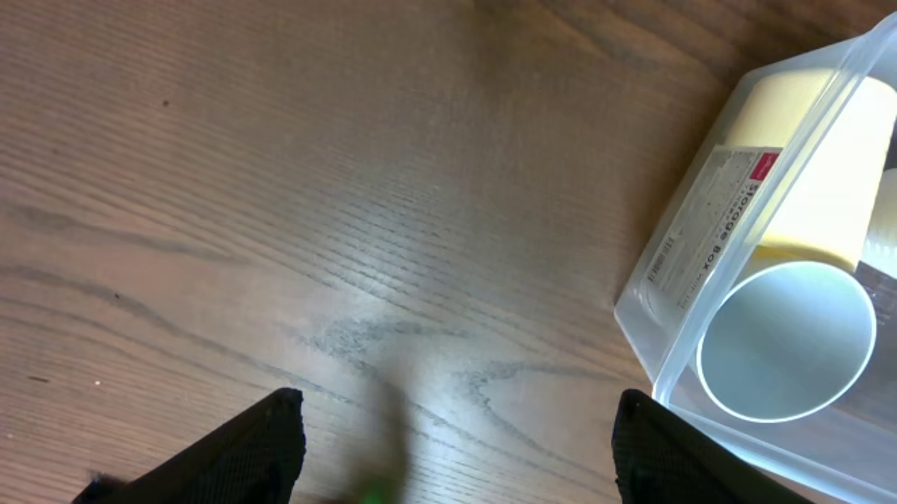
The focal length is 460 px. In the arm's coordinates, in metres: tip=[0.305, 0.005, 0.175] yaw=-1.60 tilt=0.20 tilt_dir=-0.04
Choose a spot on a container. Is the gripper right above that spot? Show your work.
Container: pixel (830, 450)
Spot straight below the gripper: (450, 231)
Gap right in the image ≈ 0.265 m
Gap up in the image ≈ -0.150 m
Image right, in the arm's axes = (cos(yaw), sin(yaw)) = (cos(-1.60), sin(-1.60)) = (-0.029, -1.000)
Image up, in the arm's axes = (-sin(yaw), cos(yaw)) = (1.000, -0.029)
Move = gap right × image right + gap up × image up = 0.265 × (-0.029, -1.000) + (-0.150) × (1.000, -0.029) = (-0.158, -0.261) m
Goal = tip + move = (0.305, 0.005) + (-0.158, -0.261) = (0.147, -0.256) m
Length of the move = √((-0.158)² + (-0.261)²) = 0.305 m
Lined up (within 0.02 m)? 0.305 ≥ 0.02, so no
